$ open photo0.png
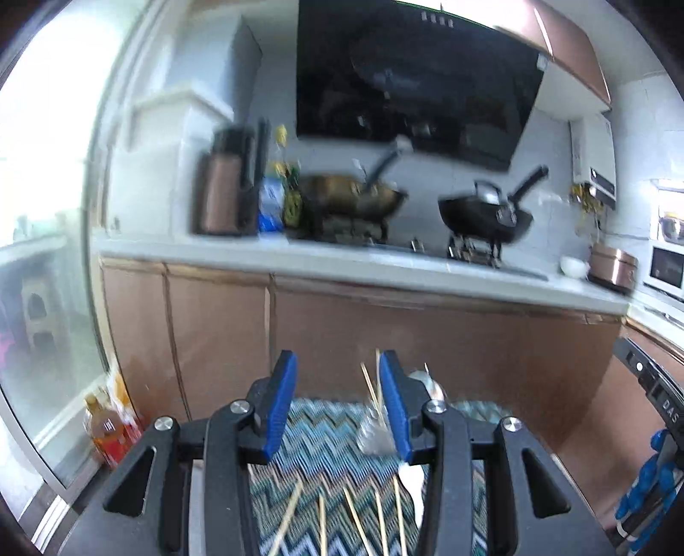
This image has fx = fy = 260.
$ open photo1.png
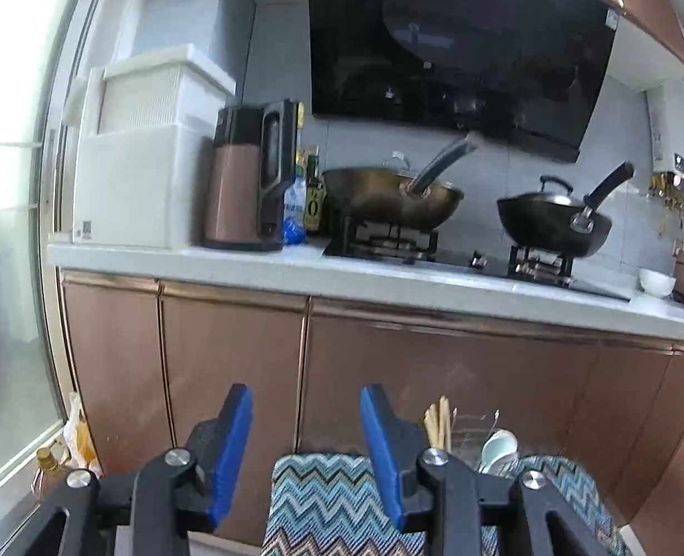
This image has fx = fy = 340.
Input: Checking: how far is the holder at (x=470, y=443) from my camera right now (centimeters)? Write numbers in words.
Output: fifty-four centimetres
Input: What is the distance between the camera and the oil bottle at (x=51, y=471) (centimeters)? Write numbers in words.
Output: forty-seven centimetres
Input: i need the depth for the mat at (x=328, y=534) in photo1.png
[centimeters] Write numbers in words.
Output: thirty-eight centimetres
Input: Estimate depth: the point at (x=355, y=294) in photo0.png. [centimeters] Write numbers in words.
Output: fifty centimetres
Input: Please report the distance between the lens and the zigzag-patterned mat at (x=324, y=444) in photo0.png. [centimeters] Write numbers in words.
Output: forty-five centimetres
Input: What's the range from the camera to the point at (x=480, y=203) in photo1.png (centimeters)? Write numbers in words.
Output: one hundred four centimetres
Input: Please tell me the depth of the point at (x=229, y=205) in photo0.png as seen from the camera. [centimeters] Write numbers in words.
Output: fifty-one centimetres
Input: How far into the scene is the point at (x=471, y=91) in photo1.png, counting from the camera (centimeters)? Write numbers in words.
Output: eighty-five centimetres
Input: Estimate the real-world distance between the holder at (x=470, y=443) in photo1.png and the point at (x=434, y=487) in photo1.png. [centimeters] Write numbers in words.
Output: fifty-seven centimetres
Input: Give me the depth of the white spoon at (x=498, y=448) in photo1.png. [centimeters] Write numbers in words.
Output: forty-two centimetres
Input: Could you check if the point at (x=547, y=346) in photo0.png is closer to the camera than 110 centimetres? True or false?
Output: true
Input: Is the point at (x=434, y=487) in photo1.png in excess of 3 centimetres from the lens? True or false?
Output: true
